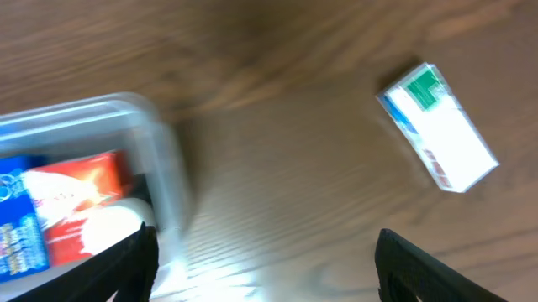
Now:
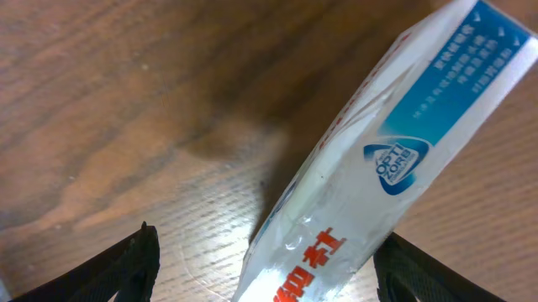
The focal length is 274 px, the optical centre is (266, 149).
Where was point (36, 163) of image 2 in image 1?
[208, 73]
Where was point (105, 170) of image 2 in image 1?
[245, 78]
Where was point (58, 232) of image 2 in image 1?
[211, 112]
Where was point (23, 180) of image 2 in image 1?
[199, 82]
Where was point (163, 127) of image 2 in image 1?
[278, 58]
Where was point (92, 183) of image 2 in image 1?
[237, 84]
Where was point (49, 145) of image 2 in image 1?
[217, 64]
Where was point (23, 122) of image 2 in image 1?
[206, 52]
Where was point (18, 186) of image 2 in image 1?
[194, 85]
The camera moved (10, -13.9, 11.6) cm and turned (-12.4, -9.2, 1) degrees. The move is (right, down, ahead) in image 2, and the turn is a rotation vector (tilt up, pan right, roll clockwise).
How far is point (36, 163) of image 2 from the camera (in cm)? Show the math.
Same point in image 1: (208, 73)
Lens distortion: small
Corrected for the turn = (208, 73) rotated by (12.4, 9.2, -1) degrees = (248, 7)
Parallax in x = 248 − 36 = 212 px
Pixels from centre = 248 − 266 = -18 px
Depth = (focal length × move right − pixels from centre × move ahead) ÷ parallax = (274 × 10 − (-18) × 11.6) ÷ 212 = (2740 − (-208.8)) ÷ 212 = 2948.8 ÷ 212 = 13.9 cm
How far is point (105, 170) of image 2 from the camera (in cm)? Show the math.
Same point in image 1: (245, 78)
Lens distortion: small
Corrected for the turn = (245, 78) rotated by (12.4, 9.2, -1) degrees = (287, 10)
Parallax in x = 287 − 105 = 182 px
Pixels from centre = 287 − 266 = 21 px
Depth = (focal length × move right − pixels from centre × move ahead) ÷ parallax = (274 × 10 − 21 × 11.6) ÷ 182 = (2740 − 243.6) ÷ 182 = 2496.4 ÷ 182 = 13.7 cm
